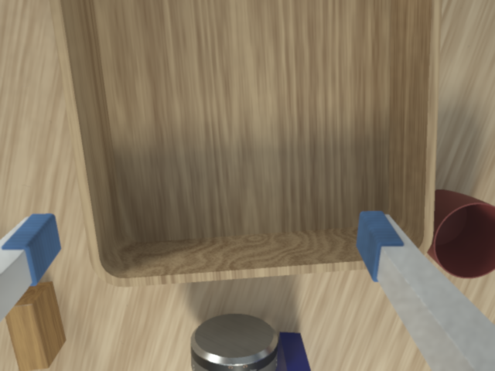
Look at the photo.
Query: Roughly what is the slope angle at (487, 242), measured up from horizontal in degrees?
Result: Approximately 87°
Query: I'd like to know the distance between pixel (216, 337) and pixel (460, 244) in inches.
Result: Approximately 10.3 inches
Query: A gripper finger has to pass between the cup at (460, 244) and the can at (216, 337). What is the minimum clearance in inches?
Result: Approximately 6.5 inches
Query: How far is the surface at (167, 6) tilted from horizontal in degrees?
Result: Approximately 0°
